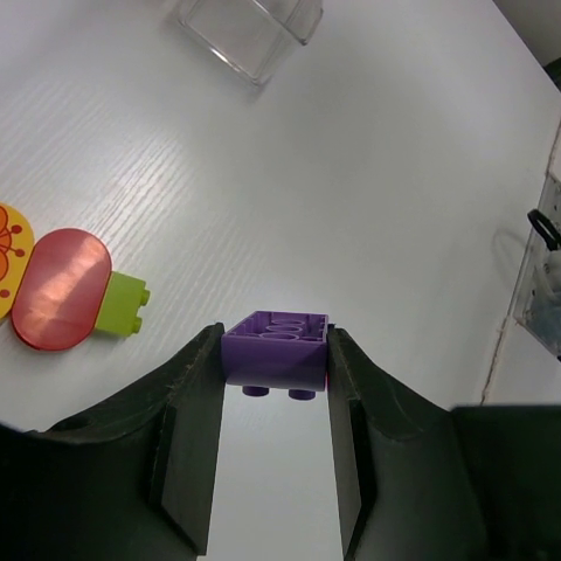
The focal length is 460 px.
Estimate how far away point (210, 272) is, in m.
0.304
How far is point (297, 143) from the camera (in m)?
0.357
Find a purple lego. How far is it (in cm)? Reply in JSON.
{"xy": [275, 350], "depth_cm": 13.6}
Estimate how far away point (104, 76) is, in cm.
28.6
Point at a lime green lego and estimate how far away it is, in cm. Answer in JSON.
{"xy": [126, 292], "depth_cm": 24.6}
